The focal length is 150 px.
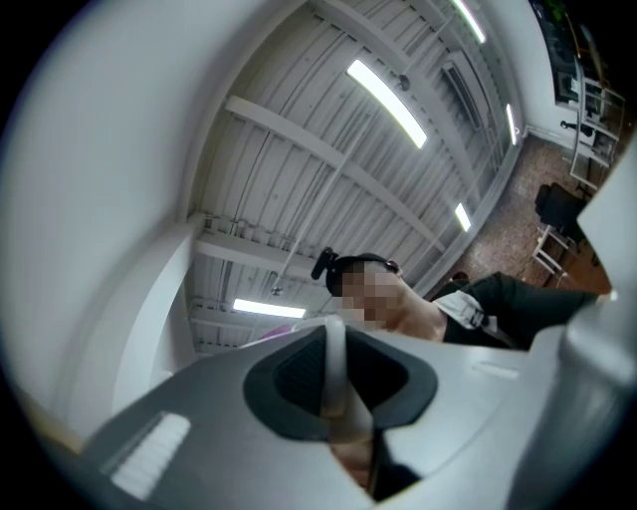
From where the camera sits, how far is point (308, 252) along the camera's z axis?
2349 millimetres

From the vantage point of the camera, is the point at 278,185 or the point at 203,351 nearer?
the point at 278,185

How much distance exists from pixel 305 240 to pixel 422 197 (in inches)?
87.99

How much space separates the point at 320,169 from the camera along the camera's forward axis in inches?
65.87

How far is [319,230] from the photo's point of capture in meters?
2.181

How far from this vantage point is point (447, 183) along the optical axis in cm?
236.6

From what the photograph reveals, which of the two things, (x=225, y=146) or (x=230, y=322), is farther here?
(x=230, y=322)

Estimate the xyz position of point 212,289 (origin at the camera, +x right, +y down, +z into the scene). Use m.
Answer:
(-1.963, 0.608, 2.160)

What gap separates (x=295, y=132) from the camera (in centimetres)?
115.2

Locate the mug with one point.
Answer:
(336, 363)

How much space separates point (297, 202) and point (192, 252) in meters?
1.380

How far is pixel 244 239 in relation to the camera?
1867mm

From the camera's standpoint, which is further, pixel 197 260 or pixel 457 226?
pixel 457 226

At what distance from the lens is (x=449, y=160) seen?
6.808 feet

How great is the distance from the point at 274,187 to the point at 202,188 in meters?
0.832

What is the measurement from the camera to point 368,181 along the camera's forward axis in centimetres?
169.8

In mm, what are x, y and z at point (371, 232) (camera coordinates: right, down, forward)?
(754, -363, 2489)

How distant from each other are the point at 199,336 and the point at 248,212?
3.475 m
